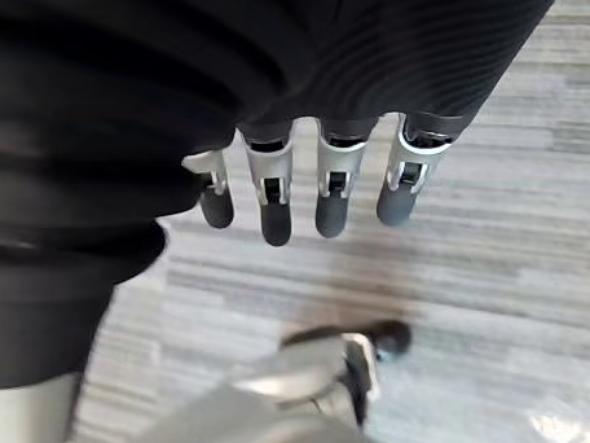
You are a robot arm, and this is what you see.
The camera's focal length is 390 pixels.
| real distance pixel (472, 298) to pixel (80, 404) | 25.5 inches |
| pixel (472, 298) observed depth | 20.1 inches |
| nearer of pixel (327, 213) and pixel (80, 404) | pixel (327, 213) |
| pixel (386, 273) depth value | 21.2 inches |
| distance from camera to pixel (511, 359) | 19.3 inches |
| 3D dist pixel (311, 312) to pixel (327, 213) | 15.6 inches |
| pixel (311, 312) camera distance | 21.9 inches |
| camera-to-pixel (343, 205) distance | 7.1 inches |
